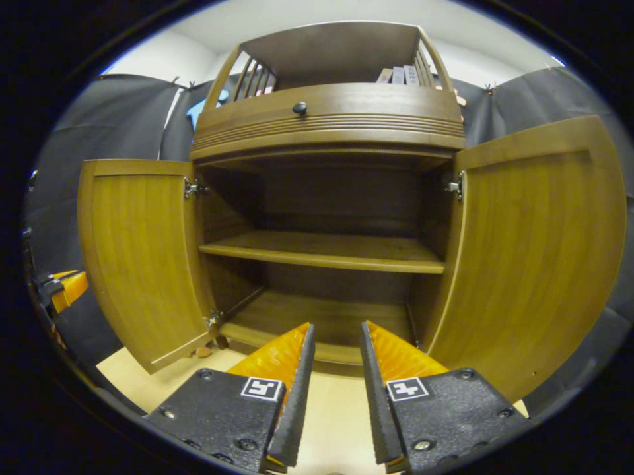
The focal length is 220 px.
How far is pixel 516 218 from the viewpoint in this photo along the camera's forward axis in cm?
15.2

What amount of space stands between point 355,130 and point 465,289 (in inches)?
12.75

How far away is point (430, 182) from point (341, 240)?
0.893ft

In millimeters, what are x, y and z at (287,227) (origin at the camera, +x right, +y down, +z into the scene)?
(-94, -34, 687)

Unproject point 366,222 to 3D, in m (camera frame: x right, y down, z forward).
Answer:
(0.143, -0.049, 0.618)

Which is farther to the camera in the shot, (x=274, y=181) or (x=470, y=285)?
(x=274, y=181)

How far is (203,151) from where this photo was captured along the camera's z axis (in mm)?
382

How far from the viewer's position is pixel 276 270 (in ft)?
2.545

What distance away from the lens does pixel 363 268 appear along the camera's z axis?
1.153ft

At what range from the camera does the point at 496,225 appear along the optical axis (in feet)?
0.625

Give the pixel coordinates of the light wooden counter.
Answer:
(335, 422)

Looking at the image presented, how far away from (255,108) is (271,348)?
447mm

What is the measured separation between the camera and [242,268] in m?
0.649

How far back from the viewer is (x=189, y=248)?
428 millimetres

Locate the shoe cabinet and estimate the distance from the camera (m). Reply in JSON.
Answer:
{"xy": [329, 125], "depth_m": 0.313}

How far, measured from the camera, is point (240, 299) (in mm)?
641

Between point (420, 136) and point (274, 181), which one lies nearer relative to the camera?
point (420, 136)

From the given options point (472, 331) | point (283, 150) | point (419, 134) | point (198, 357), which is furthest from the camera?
point (198, 357)

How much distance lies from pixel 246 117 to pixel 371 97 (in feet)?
0.792
